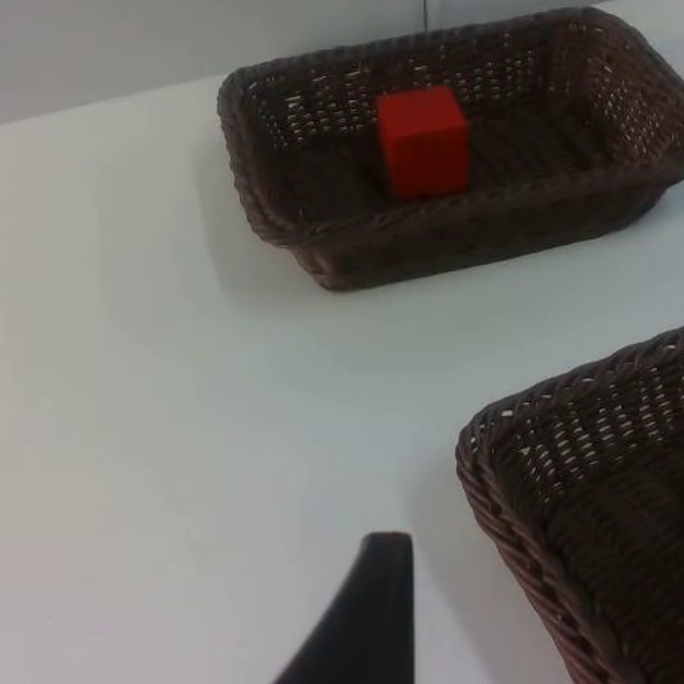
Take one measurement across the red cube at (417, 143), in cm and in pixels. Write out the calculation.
True size ≈ 5.3 cm
Opposite edges: (384, 149), (466, 136)
Apparent size = sqrt((466 - 384)^2 + (149 - 136)^2) = 83 px
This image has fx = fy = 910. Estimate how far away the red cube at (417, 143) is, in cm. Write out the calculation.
Distance = focal length * true size / apparent size = 910 * 5.3 / 83 = 58.1 cm
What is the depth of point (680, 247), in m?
0.59
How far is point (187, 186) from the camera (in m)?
0.65
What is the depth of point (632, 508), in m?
0.45
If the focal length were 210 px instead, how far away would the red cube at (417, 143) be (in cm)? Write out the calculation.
Distance = focal length * true size / apparent size = 210 * 5.3 / 83 = 13.4 cm
